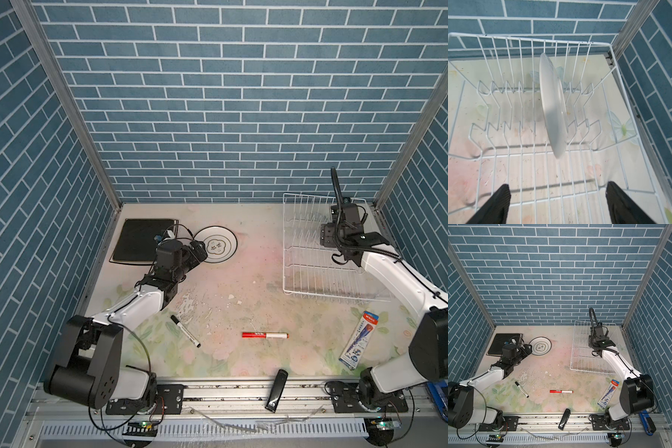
How far is the dish rack seen at 490,36 to the surface at 622,150 in centimetres? Leave out the unit.
Answer:
38.2
Length of the straight line joining the surface at 604,56 and the surface at 509,33 in centimetres? Leave out the unit.
Answer:
32.8
Depth comparison between the surface at 604,56 and the surface at 513,84: which is farther?
Answer:
surface at 604,56
What's the z-distance of the dish rack seen at 490,36 from the camera in centimetres? Leave out the unit.
Answer:
24.7
